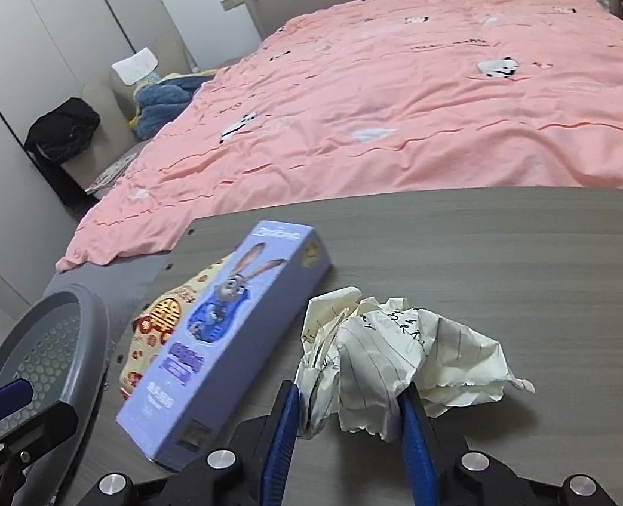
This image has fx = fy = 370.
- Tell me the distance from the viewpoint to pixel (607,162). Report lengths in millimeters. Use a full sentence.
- Pixel (607,162) appears at a camera distance of 315 millimetres.
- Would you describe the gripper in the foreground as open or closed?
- The gripper is partly open, with its two fingers apart on either side of an item.
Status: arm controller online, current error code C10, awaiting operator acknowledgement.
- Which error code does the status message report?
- Error code C10
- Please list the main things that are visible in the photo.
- The photo shows crumpled paper, a purple box, a patterned snack packet, a wood-grain table, a bed with a pink cover, a grey basket, a black bag and gripper fingers.
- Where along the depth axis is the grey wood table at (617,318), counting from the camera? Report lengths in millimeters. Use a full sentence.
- The estimated depth of the grey wood table at (617,318) from the camera is 128 millimetres.
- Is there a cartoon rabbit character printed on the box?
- Yes, a cartoon rabbit character is printed on the box.
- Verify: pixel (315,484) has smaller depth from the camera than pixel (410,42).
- yep
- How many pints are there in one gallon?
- Eight pints
